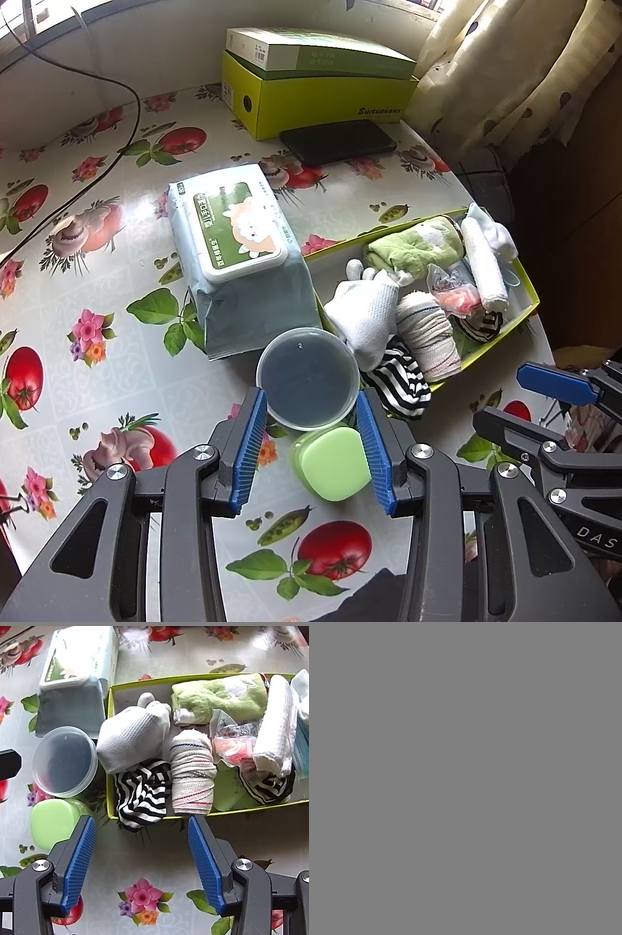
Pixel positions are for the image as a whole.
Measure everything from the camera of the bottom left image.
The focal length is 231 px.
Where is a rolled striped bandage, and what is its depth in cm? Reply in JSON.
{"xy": [193, 776], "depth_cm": 20.6}
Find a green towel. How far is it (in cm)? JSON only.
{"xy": [223, 697], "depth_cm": 23.0}
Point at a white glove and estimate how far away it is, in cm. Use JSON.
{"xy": [131, 735], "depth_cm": 20.9}
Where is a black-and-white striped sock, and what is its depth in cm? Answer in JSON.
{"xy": [141, 798], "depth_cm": 20.4}
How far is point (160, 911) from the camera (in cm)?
21.2
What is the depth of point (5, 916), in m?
0.230
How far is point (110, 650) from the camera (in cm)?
26.4
